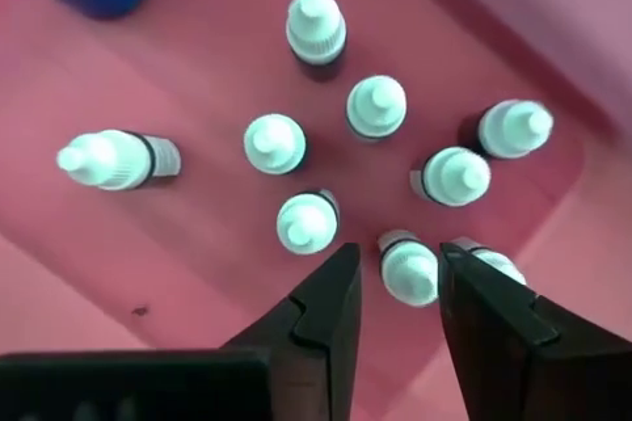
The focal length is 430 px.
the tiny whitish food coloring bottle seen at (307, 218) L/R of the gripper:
left
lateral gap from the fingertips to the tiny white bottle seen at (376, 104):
7mm to the left
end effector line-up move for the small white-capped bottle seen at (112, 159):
78mm to the left, then 23mm up
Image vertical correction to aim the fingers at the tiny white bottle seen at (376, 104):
up
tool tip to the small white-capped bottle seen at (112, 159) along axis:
12mm
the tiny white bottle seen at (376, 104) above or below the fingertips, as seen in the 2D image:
above
